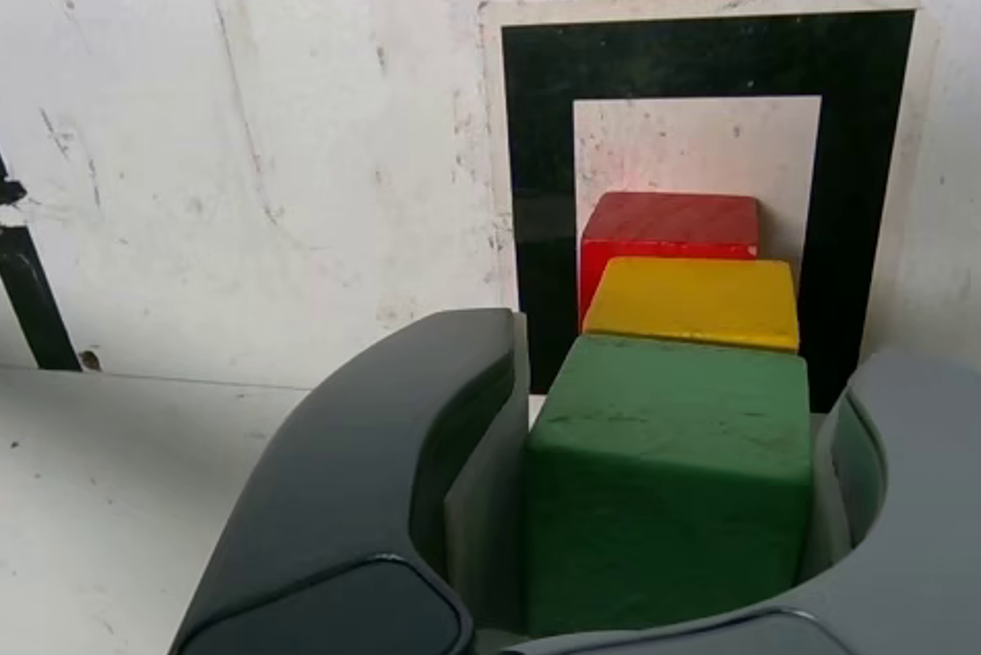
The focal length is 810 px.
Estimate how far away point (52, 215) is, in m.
0.26
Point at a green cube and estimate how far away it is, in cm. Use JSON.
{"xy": [666, 449], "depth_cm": 10.7}
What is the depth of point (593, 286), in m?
0.19
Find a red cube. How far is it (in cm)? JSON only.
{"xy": [635, 224], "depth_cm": 19.1}
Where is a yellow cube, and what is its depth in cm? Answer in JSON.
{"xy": [699, 300], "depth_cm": 15.4}
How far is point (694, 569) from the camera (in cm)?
10.9
